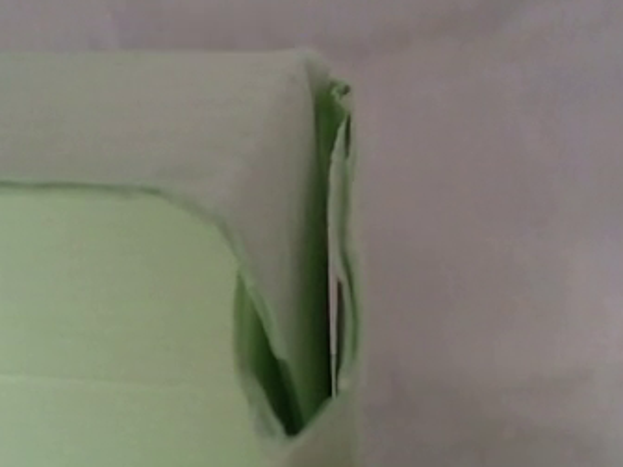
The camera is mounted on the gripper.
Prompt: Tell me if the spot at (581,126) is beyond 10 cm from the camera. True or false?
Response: True

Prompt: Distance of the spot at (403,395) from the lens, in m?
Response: Close to 0.211 m.

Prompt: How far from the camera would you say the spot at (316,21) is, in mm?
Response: It's 227 mm away.

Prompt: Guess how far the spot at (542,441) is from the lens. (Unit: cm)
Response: I'd estimate 20.0 cm.

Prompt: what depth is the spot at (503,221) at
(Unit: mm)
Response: It's about 207 mm away.

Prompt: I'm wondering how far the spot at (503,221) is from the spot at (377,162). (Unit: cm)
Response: That's roughly 4.1 cm.

